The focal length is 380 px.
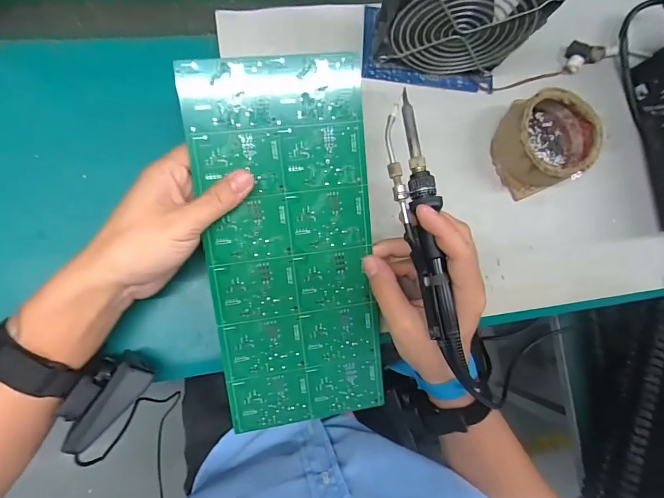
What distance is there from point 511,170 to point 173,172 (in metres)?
0.302

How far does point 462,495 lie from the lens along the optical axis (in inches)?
13.12

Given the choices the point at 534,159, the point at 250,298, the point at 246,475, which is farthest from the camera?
the point at 246,475

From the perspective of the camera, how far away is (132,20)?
342 millimetres

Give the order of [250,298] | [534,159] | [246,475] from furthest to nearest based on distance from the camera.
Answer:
[246,475]
[534,159]
[250,298]

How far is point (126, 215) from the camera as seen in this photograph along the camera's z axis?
0.255m

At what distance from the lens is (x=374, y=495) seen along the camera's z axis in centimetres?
33.5

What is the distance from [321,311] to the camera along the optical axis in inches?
12.75

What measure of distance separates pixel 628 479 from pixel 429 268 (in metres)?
0.656

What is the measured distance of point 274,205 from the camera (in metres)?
0.300

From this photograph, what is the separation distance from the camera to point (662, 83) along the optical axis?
382 mm

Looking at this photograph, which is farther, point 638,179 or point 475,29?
point 638,179

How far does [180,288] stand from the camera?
13.29 inches

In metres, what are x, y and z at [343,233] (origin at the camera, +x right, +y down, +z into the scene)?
(0.009, -0.013, 0.316)

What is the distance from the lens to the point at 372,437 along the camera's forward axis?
16.34 inches

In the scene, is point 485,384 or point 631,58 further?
point 631,58

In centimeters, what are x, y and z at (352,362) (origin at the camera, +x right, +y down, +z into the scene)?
(1.8, 10.1, 33.9)

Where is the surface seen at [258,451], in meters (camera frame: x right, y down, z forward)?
(-0.090, 0.245, 0.462)

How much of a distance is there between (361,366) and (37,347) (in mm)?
243

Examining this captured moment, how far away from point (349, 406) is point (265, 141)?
24.0cm

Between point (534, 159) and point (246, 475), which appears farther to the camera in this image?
point (246, 475)

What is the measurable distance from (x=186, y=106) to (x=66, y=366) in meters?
0.198

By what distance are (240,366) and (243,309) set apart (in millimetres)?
51
